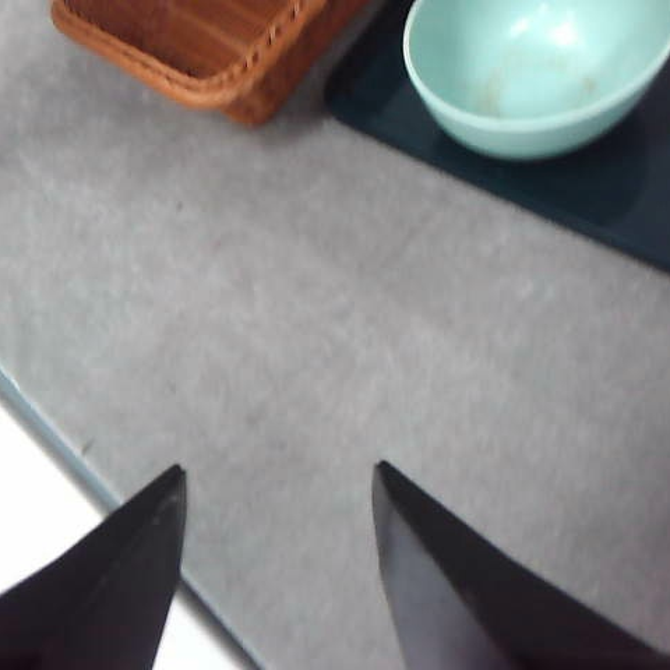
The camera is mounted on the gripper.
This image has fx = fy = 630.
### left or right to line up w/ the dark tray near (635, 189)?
From what I can see, right.

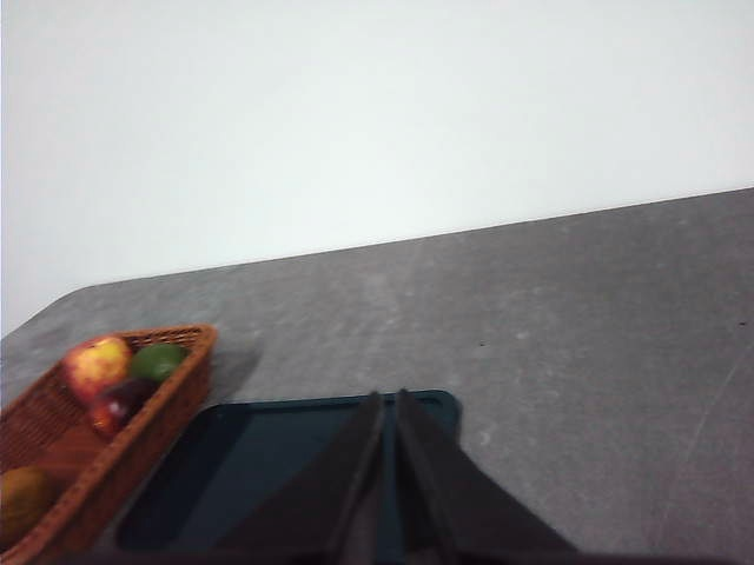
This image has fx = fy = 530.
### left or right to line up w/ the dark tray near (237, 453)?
From what I can see, left.

